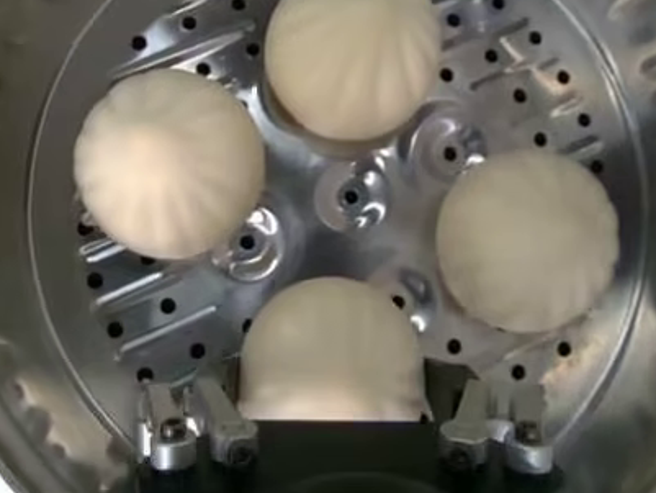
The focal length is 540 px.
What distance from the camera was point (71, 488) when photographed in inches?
6.84

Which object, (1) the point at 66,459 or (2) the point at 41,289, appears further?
(2) the point at 41,289

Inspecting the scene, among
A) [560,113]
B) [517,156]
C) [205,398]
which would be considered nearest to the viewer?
[205,398]

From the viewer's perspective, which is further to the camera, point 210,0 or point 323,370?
point 210,0

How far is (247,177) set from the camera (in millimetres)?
207

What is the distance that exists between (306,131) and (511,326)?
12.1 cm

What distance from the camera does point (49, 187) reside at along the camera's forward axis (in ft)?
0.753

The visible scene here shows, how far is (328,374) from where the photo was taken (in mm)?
210

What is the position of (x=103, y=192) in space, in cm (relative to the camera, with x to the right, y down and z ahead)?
(-8.2, -2.0, 19.2)

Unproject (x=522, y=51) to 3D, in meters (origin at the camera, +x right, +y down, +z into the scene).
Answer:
(0.091, -0.091, 0.253)

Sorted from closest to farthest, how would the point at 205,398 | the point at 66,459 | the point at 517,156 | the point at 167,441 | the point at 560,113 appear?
the point at 167,441 < the point at 205,398 < the point at 66,459 < the point at 517,156 < the point at 560,113

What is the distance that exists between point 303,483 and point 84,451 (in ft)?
0.362

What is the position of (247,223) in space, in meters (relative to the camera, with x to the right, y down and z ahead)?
(-0.036, -0.010, 0.238)

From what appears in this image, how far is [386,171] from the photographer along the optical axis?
0.807 ft

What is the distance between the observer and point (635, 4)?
218mm

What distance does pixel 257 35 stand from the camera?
0.818 feet

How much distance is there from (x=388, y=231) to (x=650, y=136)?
4.61 inches

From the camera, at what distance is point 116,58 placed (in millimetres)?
240

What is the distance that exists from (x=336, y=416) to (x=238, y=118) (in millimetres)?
120

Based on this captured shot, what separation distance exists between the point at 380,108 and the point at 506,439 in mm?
130

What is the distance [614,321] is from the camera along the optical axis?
0.781ft

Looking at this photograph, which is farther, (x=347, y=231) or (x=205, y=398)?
(x=347, y=231)

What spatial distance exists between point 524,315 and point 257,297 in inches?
4.37
